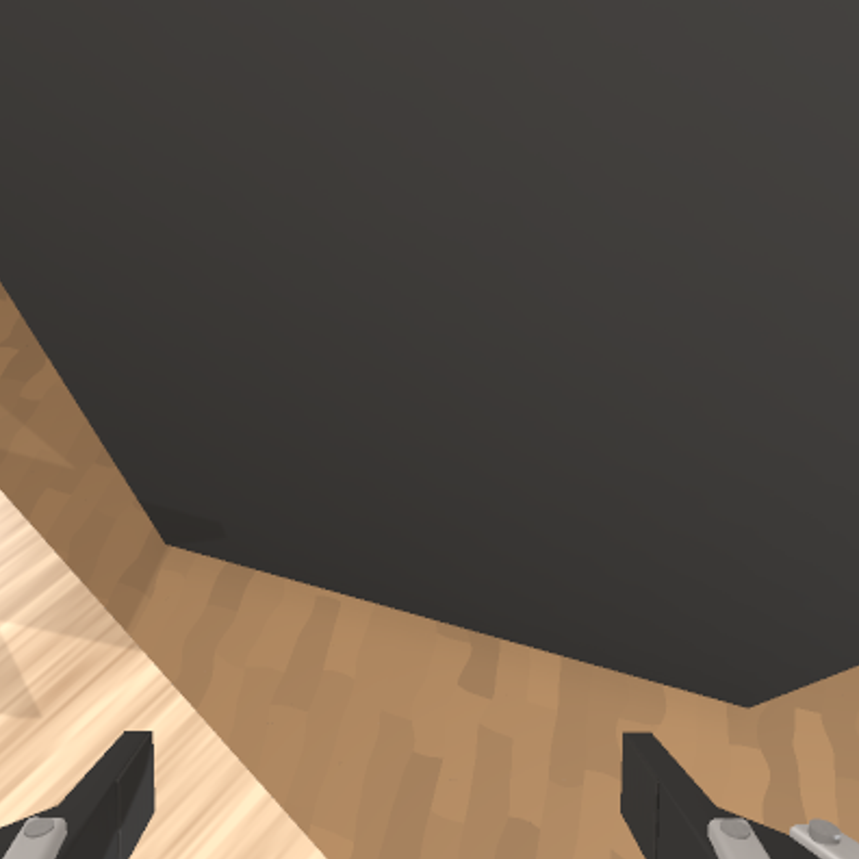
What's the distance from the claw tips to pixel x=703, y=356? Measure in cm. Round it. 39 centimetres
What's the distance from the claw tips to pixel x=740, y=252? Measure in cm. Round it. 35 centimetres
